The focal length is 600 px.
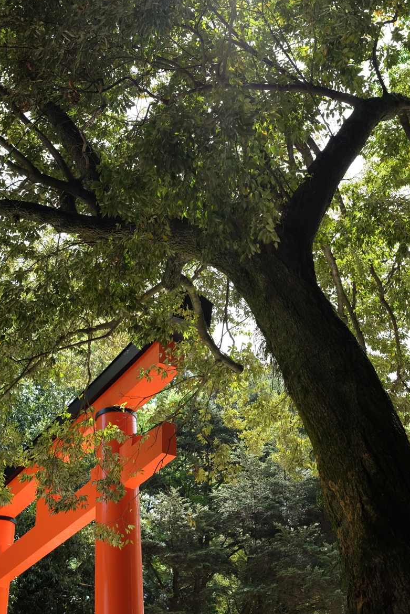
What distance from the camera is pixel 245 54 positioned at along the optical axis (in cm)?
430

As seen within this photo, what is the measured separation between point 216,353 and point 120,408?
159 cm

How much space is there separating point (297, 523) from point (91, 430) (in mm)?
7983

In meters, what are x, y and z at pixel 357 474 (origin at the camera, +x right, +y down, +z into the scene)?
(0.69, 0.76, 2.69)

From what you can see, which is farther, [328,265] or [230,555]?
[230,555]

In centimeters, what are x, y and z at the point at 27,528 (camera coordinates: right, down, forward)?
(-340, 426, 1161)

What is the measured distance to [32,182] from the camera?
4.76 metres

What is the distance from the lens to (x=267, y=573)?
1193 cm

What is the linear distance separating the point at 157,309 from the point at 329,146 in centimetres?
193

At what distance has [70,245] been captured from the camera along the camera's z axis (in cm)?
497

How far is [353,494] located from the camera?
2647 millimetres

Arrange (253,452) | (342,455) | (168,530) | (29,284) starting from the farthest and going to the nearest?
(168,530) > (253,452) > (29,284) > (342,455)

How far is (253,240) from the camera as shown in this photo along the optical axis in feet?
12.0

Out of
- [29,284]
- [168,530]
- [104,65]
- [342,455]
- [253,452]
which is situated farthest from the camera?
[168,530]

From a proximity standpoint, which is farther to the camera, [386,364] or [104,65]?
[386,364]

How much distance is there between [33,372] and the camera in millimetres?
4973

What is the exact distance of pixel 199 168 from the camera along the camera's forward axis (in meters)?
3.11

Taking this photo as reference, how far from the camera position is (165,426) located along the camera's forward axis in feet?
18.7

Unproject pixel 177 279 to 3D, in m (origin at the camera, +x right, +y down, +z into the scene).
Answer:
(-0.23, -0.23, 5.09)

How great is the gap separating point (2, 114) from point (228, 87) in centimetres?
344

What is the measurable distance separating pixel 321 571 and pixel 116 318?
8.54 metres

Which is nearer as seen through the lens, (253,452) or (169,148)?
(169,148)

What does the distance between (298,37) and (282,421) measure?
4684 millimetres
